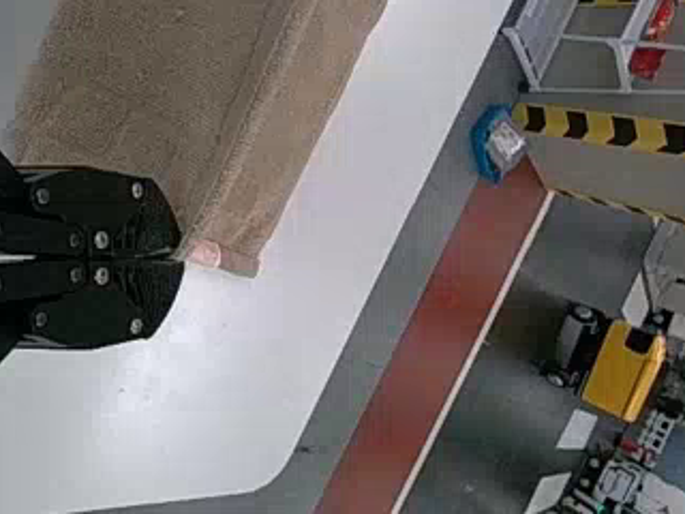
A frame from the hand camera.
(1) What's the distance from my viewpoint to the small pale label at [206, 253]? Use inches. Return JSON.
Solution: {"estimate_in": 12.7}
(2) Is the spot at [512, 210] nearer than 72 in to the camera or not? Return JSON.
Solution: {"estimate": false}
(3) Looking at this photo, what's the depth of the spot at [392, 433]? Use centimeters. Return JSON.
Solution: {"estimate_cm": 248.0}
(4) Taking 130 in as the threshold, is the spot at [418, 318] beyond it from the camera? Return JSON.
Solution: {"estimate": false}
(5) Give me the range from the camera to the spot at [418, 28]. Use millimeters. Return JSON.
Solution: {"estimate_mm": 418}
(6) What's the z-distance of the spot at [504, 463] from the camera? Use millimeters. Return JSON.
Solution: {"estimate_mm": 4324}
